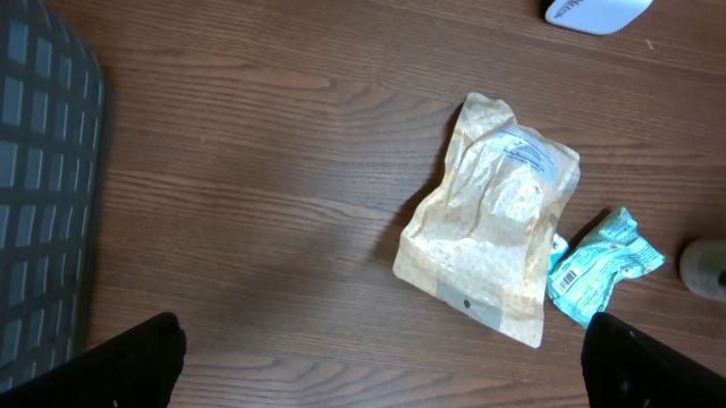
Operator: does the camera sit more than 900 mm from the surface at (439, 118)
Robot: nope
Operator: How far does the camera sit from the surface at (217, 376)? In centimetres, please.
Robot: 35.6 cm
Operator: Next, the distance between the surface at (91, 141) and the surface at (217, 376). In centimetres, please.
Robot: 24.5 cm
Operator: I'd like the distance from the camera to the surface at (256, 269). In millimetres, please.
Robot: 362 mm
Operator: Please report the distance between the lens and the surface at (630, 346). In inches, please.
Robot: 3.1 in
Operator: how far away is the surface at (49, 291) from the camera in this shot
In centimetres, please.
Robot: 27.3 cm
